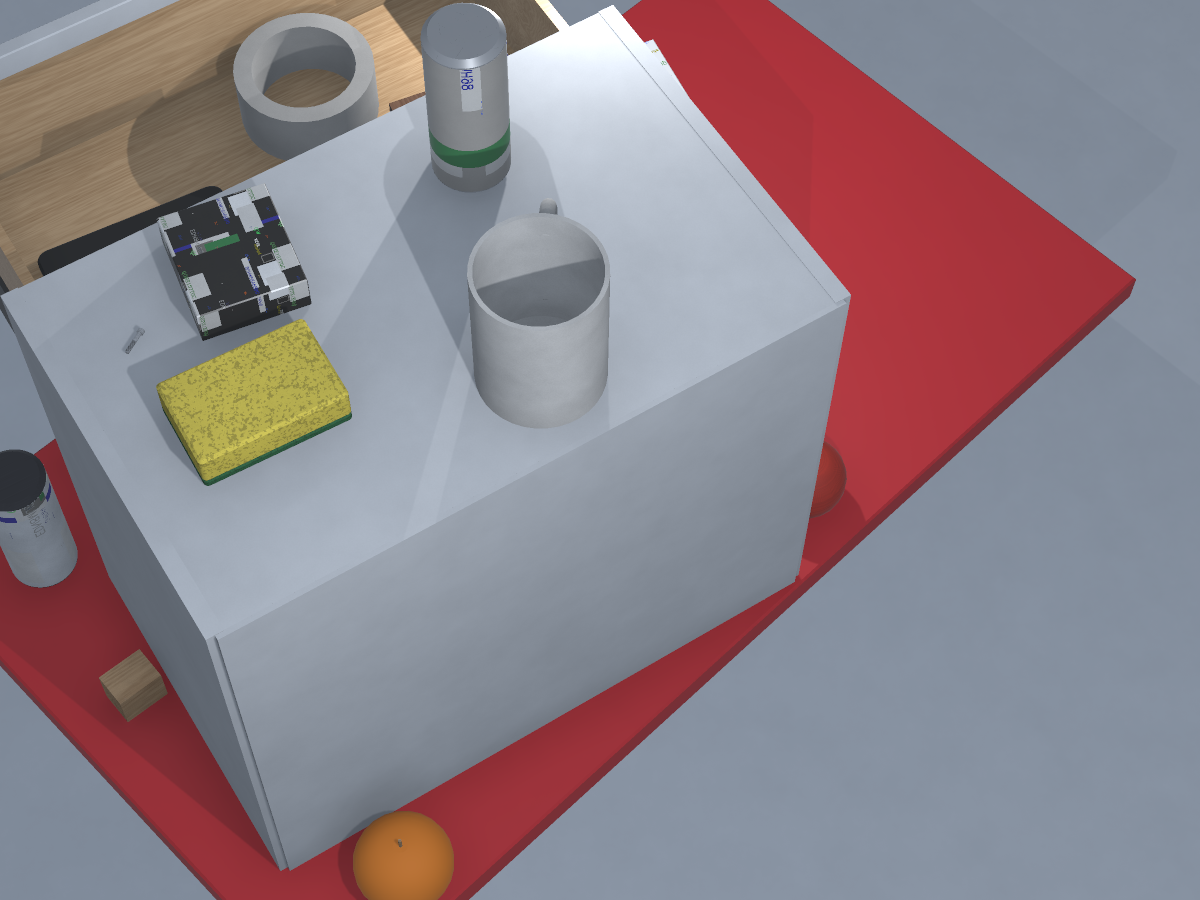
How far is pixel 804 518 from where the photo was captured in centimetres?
171.0

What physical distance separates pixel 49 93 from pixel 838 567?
129.9 centimetres

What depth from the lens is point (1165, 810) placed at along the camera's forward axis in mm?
2510

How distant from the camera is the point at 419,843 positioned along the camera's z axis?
1.621 metres

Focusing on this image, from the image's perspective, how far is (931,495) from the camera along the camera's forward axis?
2708 mm

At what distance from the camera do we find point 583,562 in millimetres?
1545

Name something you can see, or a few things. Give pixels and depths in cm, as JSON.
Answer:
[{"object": "sponge", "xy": [254, 401], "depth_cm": 138.5}, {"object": "mug", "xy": [539, 291], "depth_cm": 142.6}]

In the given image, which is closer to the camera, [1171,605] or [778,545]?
[778,545]

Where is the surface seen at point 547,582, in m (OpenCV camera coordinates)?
(-0.036, 0.090, 1.537)

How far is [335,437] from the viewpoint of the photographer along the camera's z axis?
1407mm

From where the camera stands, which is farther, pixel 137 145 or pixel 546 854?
pixel 546 854

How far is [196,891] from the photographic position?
8.043 ft

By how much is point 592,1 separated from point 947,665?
1.071 m

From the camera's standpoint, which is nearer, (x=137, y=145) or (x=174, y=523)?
(x=174, y=523)

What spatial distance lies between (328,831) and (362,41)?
580 mm

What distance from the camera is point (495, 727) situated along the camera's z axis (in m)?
1.687

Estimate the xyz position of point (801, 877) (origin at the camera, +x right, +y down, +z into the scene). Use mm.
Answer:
(219, 465, 2466)

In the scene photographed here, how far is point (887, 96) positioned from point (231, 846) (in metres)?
0.892
